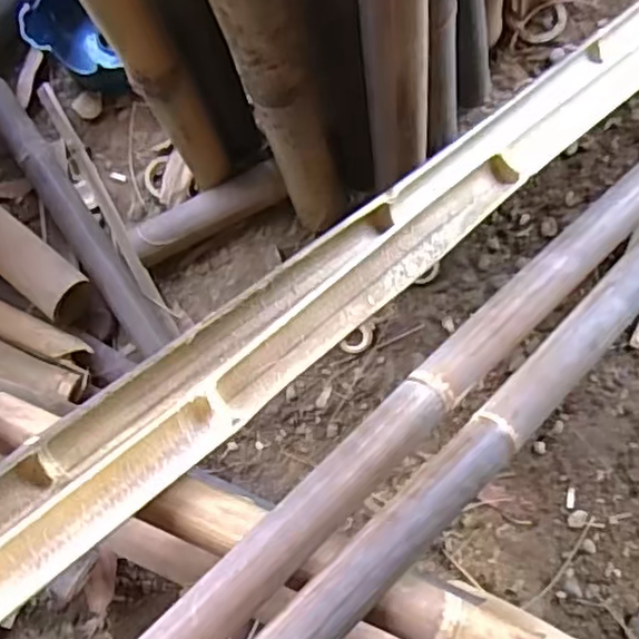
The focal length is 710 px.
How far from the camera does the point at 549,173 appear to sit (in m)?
1.209

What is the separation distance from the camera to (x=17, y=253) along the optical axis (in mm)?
1068

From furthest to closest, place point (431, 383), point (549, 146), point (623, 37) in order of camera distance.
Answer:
point (623, 37), point (549, 146), point (431, 383)

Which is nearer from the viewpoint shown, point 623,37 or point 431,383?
point 431,383

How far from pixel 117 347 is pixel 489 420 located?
2.130ft

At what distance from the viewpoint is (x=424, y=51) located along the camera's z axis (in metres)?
0.866

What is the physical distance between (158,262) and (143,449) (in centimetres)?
51.0

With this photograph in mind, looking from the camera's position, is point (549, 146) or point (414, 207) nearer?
point (414, 207)

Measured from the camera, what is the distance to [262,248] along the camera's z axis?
3.865 feet

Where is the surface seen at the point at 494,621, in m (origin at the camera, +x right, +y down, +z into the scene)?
(0.162, 0.284, 0.650)

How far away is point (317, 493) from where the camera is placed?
645 mm

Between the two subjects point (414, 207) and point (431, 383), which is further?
point (414, 207)

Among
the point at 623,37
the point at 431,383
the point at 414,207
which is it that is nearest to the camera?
the point at 431,383

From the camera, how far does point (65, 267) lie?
1080 millimetres

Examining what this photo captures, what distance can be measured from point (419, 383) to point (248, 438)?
454 mm

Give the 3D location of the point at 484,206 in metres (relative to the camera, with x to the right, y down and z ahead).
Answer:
(0.194, -0.129, 0.911)

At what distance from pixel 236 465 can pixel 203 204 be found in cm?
41.2

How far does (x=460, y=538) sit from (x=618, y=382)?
1.128 ft

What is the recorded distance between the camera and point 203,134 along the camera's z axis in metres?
1.025

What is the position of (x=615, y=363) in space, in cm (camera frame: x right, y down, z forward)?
(45.3, 7.8, 116.1)

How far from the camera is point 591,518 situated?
1.096 meters

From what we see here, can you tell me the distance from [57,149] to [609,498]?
3.388ft

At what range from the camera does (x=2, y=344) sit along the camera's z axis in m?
1.067
